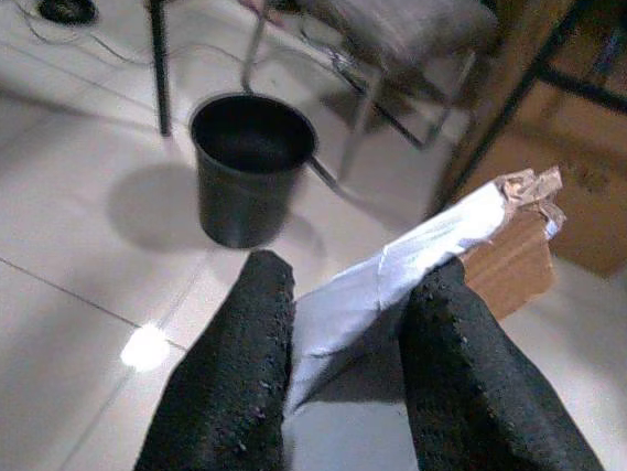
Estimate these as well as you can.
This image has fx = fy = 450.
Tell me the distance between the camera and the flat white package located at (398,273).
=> 0.080 meters
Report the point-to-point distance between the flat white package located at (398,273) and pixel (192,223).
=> 0.923 meters
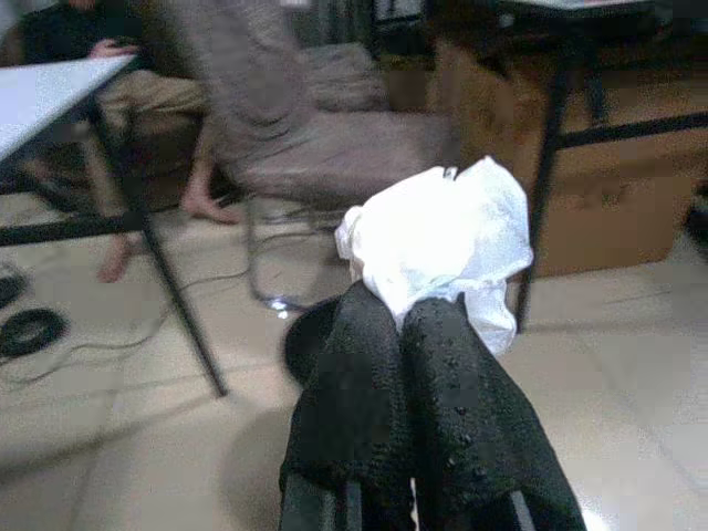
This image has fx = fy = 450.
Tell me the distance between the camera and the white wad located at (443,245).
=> 0.095 meters
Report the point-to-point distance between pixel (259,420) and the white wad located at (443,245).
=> 0.906 meters
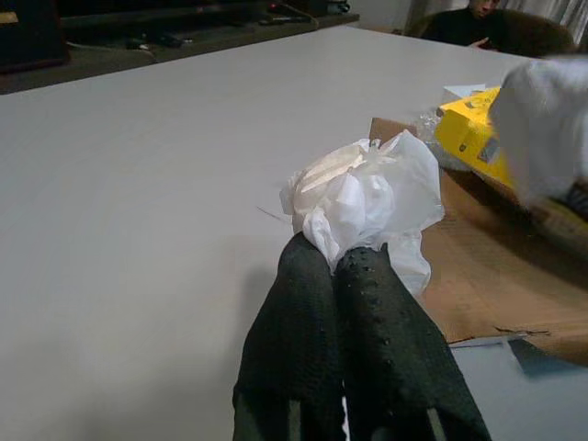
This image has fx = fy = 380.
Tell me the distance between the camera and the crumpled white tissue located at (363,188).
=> 0.095 meters
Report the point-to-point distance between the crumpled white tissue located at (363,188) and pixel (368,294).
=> 0.036 meters
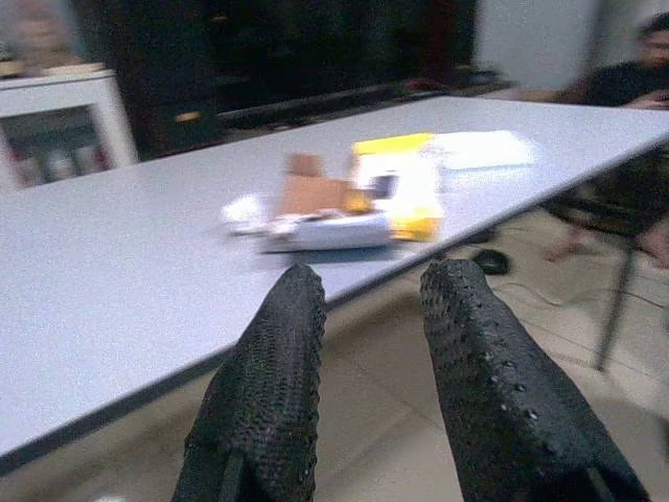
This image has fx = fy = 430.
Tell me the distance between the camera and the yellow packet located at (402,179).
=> 0.485 meters
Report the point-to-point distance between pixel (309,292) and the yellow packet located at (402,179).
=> 0.416 meters
